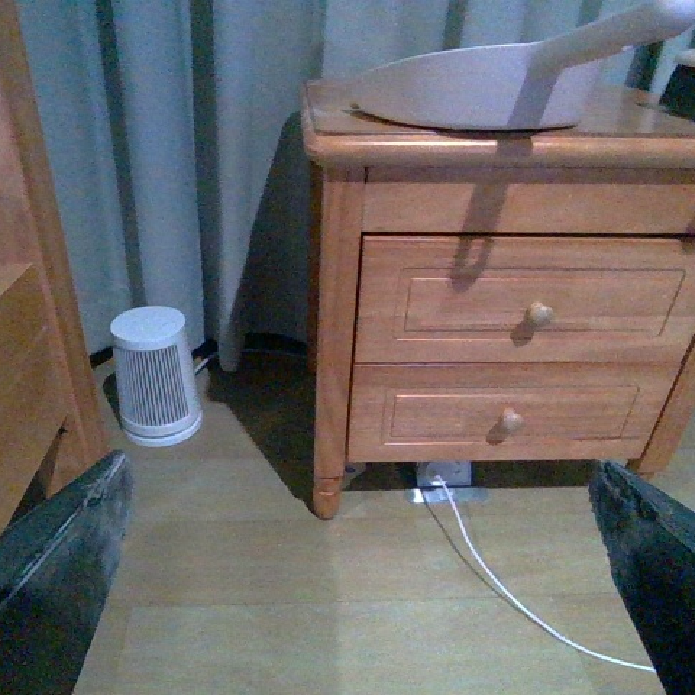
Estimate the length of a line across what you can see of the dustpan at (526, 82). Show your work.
Real size ≈ 7.2 cm
Endpoints: (517, 43), (537, 129)
Size in the image = √((537 - 517)² + (129 - 43)²) = 88 px
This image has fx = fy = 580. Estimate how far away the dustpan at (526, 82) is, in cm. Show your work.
Depth = focal length × real size / size in the image = 580 × 7.2 / 88 = 47.5 cm
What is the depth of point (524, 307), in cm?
60.1
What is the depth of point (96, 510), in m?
0.085
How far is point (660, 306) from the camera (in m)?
0.608
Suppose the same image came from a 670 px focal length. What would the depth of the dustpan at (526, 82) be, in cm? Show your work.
Depth = focal length × real size / size in the image = 670 × 7.2 / 88 = 54.8 cm
